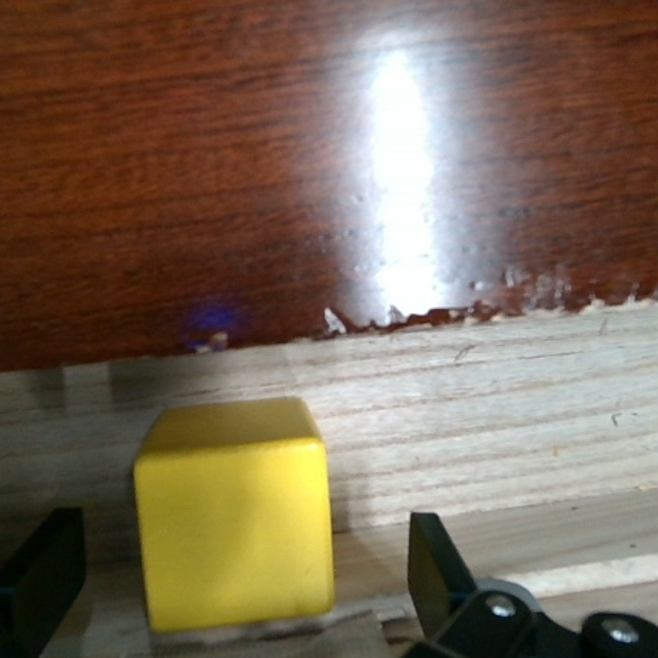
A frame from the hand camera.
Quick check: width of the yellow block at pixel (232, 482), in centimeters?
That'd be about 5.0 cm.
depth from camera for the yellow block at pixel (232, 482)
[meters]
Approximately 0.145 m.
